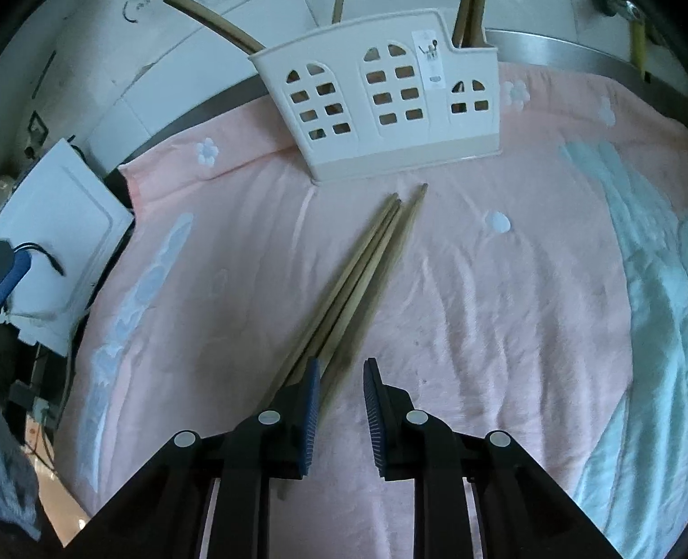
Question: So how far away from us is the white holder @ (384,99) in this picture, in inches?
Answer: 7.2

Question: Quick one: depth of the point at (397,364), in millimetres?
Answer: 140

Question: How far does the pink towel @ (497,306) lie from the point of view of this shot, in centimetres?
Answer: 14.0

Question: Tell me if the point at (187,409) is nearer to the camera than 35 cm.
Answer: yes

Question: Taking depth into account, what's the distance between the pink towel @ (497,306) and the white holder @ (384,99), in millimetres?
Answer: 171

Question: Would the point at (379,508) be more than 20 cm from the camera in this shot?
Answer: no

